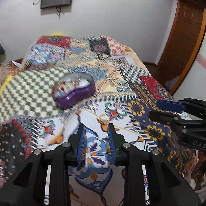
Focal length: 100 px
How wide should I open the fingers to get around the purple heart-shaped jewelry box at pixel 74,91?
4 in
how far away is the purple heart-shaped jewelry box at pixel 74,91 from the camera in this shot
8 in
